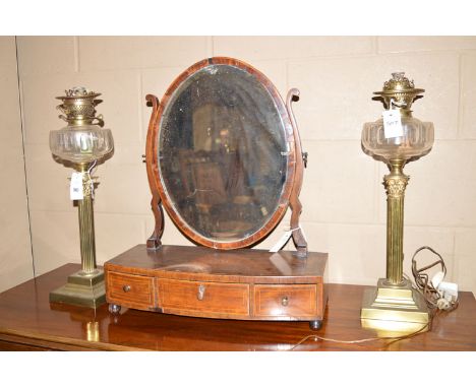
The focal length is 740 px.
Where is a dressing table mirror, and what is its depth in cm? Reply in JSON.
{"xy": [222, 203], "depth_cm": 163.8}
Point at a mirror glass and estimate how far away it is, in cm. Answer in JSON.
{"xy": [223, 153], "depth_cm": 162.5}
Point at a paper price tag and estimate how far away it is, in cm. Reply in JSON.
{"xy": [393, 123], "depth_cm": 146.1}
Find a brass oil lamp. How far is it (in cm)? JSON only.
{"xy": [396, 153], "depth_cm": 150.0}
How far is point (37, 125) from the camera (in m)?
1.908
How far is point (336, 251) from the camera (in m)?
1.719
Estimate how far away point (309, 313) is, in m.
1.478
